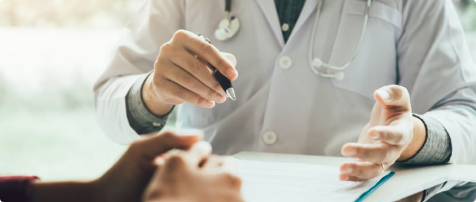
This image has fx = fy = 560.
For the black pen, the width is 0.5 inches.
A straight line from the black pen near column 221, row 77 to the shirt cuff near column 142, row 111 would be 10.7 inches long.
